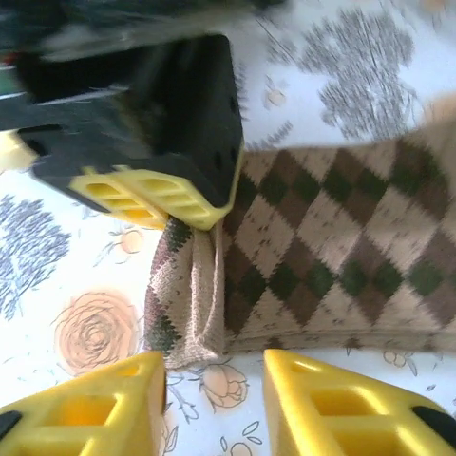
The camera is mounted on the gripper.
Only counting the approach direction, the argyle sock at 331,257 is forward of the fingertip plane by 2.5 in.
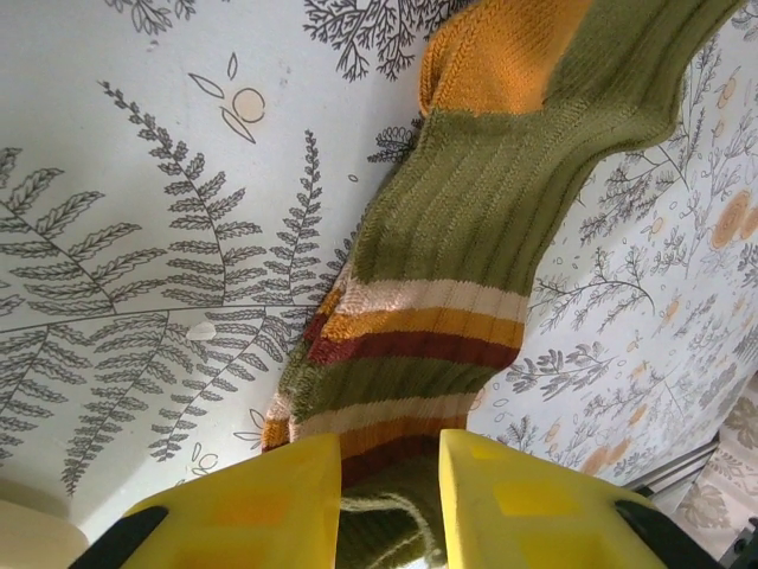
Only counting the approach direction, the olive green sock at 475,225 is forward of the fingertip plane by 2.8 in.
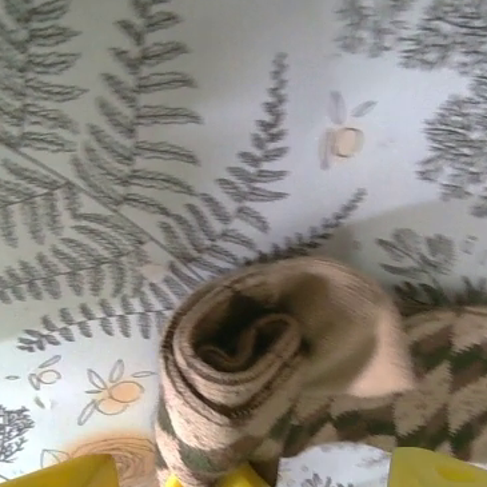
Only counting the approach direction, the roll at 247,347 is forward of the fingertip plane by 1.9 in.
